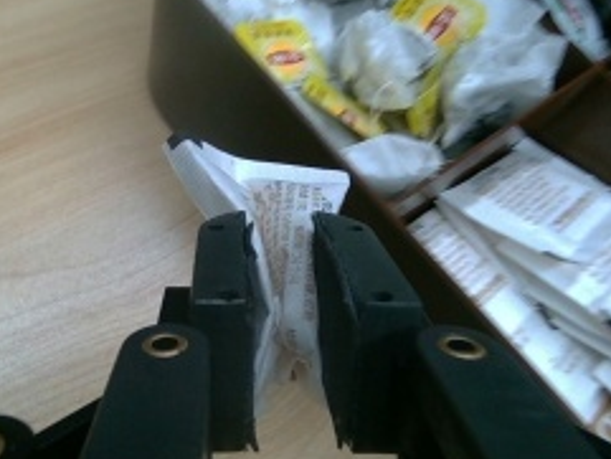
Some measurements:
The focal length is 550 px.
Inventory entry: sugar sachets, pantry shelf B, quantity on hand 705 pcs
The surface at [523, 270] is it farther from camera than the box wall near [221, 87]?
Yes.
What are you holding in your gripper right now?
A white paper packet with brown print
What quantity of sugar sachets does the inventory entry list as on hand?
705 pcs
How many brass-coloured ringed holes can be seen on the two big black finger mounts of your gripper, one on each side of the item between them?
There are two of them.
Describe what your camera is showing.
Black gripper fingers pinch a white printed packet above a light wood surface, beside a dark brown divided box holding yellow-labelled tea bags and more white packets.
